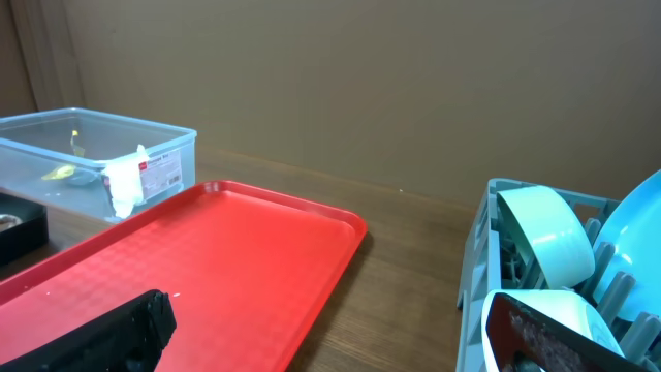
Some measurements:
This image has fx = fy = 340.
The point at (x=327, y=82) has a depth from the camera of 622 mm.
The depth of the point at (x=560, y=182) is 530 mm.
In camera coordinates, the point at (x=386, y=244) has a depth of 470 mm.
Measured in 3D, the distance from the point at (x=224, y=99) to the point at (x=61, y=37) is 482 mm.
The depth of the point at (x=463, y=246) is 478 mm.
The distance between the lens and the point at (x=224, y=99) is 729 mm.
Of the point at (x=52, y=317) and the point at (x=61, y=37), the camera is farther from the point at (x=61, y=37).
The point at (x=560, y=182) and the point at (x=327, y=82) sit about 425 mm from each other.
